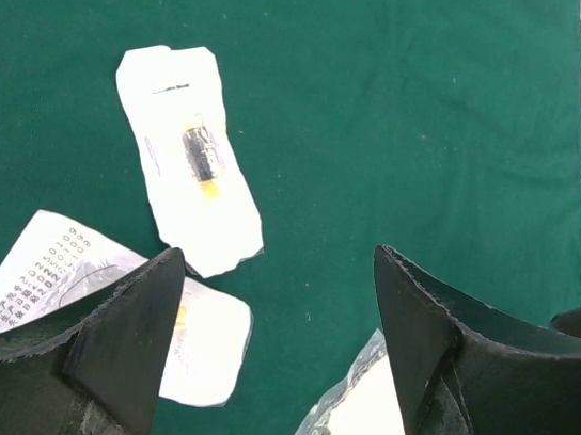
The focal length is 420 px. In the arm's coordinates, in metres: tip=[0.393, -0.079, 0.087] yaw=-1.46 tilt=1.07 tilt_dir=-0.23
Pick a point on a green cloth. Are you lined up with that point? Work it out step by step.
Green cloth: at (398, 61)
Where the gripper would land, going straight down: (211, 249)
Offset right in the image ~ 0.135 m
Offset up in the image ~ 0.132 m
Image right, in the arm's axes = (cos(yaw), sin(yaw)) = (cos(-1.46), sin(-1.46)) = (0.111, -0.994)
Image up, in the arm's axes = (-sin(yaw), cos(yaw)) = (0.994, 0.111)
Move = offset right * image right + offset up * image up = 0.135 * (0.111, -0.994) + 0.132 * (0.994, 0.111) = (0.146, -0.120) m
New position = tip + move = (0.393, -0.079) + (0.146, -0.120) = (0.539, -0.199) m
Distance to move = sqrt(0.146**2 + (-0.120)**2) = 0.189 m
Lined up (within 0.02 m)? 0.189 >= 0.02, so no
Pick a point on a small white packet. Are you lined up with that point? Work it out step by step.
Small white packet: at (206, 215)
Where the gripper would land, going straight down: (211, 249)
Offset right in the image ~ -0.003 m
Offset up in the image ~ 0.016 m
Image right, in the arm's axes = (cos(yaw), sin(yaw)) = (cos(-1.46), sin(-1.46)) = (0.111, -0.994)
Image up, in the arm's axes = (-sin(yaw), cos(yaw)) = (0.994, 0.111)
Move = offset right * image right + offset up * image up = -0.003 * (0.111, -0.994) + 0.016 * (0.994, 0.111) = (0.016, 0.005) m
New position = tip + move = (0.393, -0.079) + (0.016, 0.005) = (0.409, -0.074) m
Distance to move = sqrt(0.016**2 + 0.005**2) = 0.017 m
Lined up (within 0.02 m)? 0.017 < 0.02, so yes
